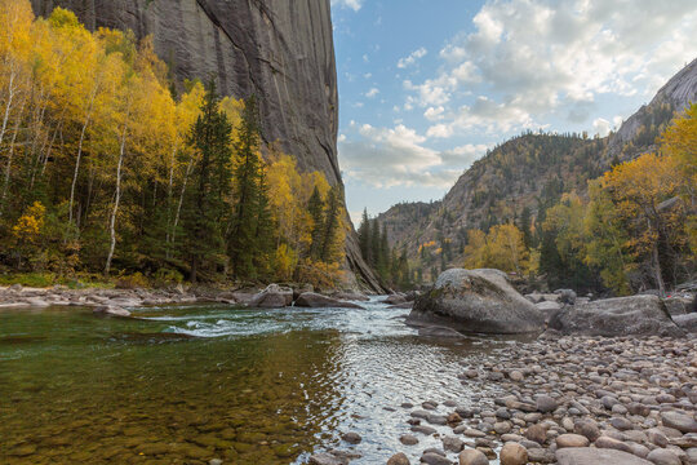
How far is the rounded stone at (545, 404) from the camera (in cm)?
443.0
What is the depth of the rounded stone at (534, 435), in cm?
354.4
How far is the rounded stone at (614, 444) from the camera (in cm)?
320.1
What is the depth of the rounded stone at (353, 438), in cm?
351.2
